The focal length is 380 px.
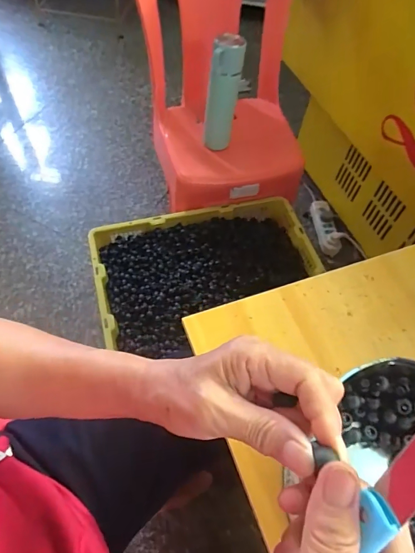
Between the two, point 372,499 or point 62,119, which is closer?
point 372,499

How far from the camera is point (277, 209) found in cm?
93.6

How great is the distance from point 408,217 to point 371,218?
114mm

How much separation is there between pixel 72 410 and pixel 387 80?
1145 millimetres

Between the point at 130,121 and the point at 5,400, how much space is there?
1.283m

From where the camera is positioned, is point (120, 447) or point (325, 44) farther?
point (325, 44)

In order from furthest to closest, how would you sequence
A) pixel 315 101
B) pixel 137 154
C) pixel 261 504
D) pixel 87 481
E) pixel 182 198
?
1. pixel 137 154
2. pixel 315 101
3. pixel 182 198
4. pixel 87 481
5. pixel 261 504

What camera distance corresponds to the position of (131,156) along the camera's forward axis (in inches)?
51.39

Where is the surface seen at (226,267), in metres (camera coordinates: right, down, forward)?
(0.042, -0.020, 0.841)

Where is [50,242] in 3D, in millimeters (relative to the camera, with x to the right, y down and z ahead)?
(-452, -97, 1099)

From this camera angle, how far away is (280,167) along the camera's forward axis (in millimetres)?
873

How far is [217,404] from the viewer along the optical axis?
219mm

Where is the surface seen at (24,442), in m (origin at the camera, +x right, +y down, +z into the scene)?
(-0.205, 0.185, 0.428)

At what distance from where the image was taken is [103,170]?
1245mm

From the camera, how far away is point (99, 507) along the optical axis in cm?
45.2

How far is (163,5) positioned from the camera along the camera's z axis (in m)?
0.985

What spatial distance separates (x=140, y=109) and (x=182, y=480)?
1.282 metres

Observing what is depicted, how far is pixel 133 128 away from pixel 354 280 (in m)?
1.155

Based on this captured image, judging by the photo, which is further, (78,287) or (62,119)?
(62,119)

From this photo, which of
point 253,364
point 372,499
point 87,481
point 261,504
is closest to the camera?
point 372,499

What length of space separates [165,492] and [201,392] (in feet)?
1.072

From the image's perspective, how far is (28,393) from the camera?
0.293 meters

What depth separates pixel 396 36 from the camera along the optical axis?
0.970 metres
